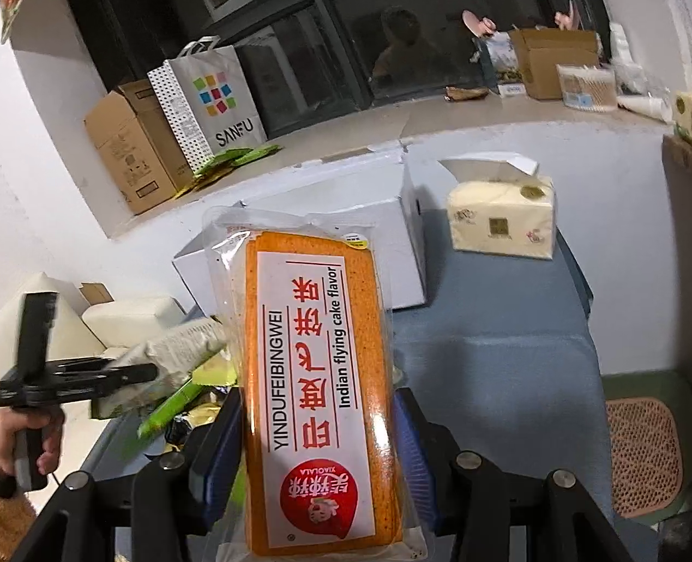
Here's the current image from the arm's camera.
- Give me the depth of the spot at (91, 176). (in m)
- Its depth is about 0.798m.
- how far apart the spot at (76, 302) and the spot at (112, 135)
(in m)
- It comes to 0.844m.
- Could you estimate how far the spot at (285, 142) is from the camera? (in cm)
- 90.3cm, roughly.
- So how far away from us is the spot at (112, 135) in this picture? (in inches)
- Roughly 29.9in.
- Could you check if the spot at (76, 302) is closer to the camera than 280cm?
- yes
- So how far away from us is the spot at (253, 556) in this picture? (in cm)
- Somewhere near 8.2cm.
